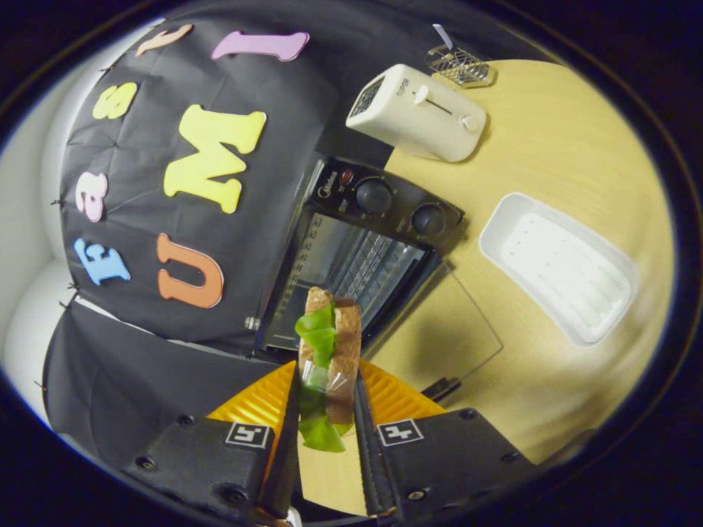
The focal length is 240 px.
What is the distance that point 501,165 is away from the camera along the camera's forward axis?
23.3 cm

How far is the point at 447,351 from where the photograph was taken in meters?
0.244

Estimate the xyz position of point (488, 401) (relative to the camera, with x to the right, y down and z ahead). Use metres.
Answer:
(0.139, 0.144, 0.159)

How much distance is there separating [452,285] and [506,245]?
9.7cm

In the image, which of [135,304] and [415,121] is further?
[135,304]

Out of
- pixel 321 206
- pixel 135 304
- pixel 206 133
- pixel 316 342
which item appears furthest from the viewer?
pixel 135 304

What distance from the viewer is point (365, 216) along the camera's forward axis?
0.240m

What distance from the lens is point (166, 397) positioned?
726 millimetres

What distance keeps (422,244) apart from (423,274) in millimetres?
43

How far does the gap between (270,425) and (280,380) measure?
0.043 meters

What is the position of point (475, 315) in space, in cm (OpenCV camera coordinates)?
(13.8, 6.2, 22.8)

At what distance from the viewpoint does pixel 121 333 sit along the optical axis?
62.6 cm

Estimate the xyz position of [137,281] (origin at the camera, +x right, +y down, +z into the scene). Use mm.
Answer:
(-835, 77, 640)

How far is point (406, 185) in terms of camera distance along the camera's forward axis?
22.7cm

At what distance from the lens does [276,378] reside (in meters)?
0.109

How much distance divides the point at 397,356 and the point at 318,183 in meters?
0.289

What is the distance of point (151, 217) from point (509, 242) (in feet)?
3.168

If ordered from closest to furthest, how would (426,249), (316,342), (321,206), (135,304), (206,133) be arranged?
1. (316,342)
2. (321,206)
3. (426,249)
4. (206,133)
5. (135,304)

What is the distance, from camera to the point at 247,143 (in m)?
0.557

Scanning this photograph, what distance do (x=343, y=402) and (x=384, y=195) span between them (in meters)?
0.201

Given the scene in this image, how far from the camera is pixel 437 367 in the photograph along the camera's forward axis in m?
0.247

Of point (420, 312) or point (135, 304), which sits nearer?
point (420, 312)
